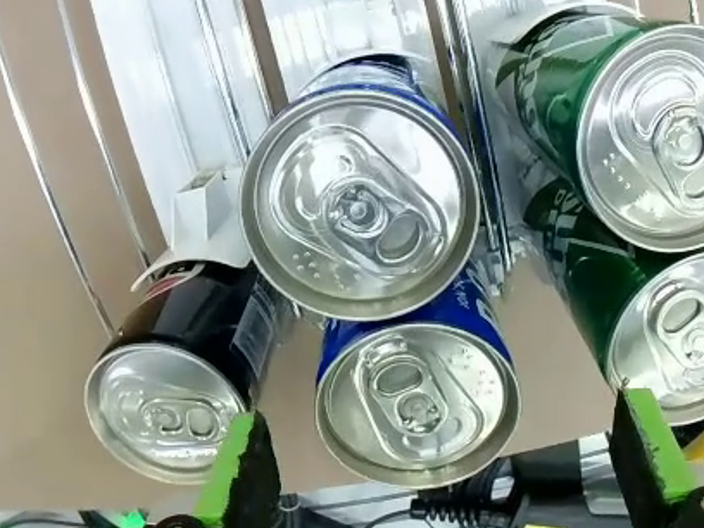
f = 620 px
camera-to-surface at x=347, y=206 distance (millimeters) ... 135
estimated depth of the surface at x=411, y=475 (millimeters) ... 162
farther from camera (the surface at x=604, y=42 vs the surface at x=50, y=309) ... surface at x=50, y=309
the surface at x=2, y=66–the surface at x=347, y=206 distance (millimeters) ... 228
